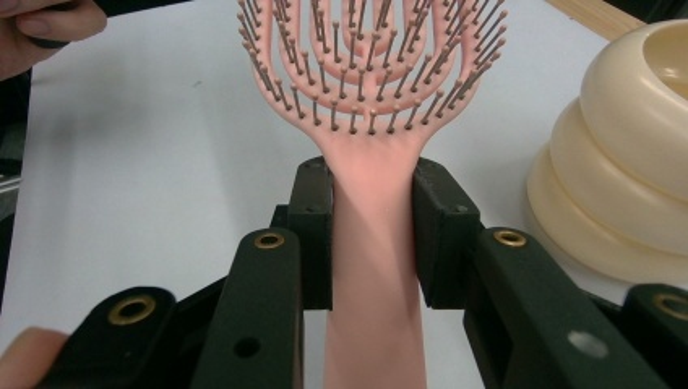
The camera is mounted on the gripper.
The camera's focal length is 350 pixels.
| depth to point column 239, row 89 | 294 millimetres |
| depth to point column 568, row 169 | 174 millimetres |
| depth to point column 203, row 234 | 213 millimetres |
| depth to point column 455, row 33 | 92 millimetres |
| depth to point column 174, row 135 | 263 millimetres |
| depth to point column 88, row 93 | 295 millimetres |
